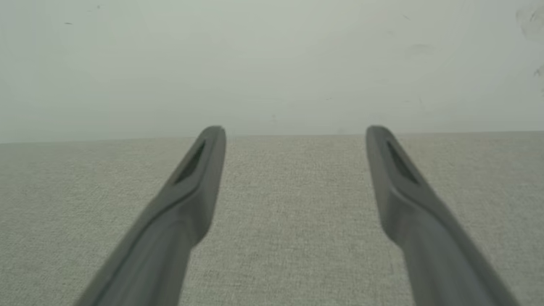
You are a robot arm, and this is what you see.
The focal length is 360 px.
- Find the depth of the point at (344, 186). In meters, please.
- The depth is 0.360 m.
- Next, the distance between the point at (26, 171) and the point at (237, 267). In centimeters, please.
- About 36.1 cm apart.
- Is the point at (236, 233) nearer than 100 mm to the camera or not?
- nope
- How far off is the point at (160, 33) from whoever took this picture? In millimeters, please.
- 651 mm or so.
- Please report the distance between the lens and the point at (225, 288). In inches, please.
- Close to 10.7 in.
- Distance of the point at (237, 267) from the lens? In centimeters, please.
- I'd estimate 28.7 cm.
